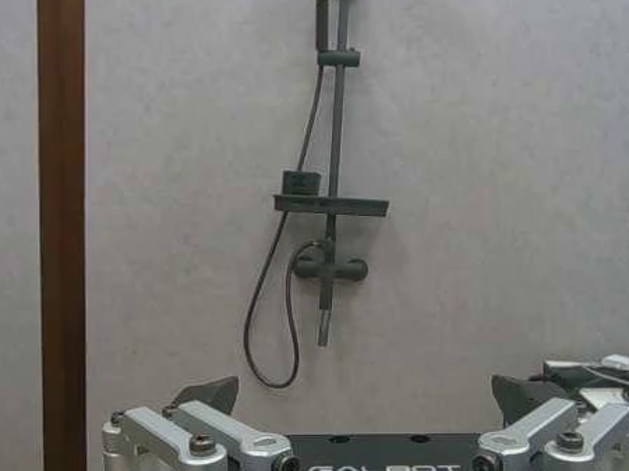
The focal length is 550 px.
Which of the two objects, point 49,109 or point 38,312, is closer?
point 49,109

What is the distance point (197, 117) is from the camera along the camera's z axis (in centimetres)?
147.8

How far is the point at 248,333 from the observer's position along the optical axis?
148.9 cm

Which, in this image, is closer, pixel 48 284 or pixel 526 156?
pixel 48 284

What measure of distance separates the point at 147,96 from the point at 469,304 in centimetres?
101.1

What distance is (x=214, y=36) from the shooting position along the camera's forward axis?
146.5cm

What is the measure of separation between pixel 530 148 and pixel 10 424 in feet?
5.332

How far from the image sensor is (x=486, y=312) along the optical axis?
1.422m

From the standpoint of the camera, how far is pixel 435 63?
4.618 feet

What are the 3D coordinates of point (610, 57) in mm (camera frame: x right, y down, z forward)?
(742, -445, 1361)

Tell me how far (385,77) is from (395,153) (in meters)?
0.196

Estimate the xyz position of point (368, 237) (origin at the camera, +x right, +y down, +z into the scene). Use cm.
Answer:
(14.5, 0.7, 144.5)

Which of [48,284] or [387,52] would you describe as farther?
[387,52]

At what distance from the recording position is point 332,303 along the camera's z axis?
1393 mm

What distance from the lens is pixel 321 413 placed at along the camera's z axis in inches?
58.26

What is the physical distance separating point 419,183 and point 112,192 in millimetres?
819

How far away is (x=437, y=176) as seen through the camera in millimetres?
1420

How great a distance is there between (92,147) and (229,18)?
0.498m

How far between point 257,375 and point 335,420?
0.803ft

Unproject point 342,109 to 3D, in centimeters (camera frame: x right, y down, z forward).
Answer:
(7.2, -31.2, 138.5)

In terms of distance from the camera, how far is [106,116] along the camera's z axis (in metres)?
1.507
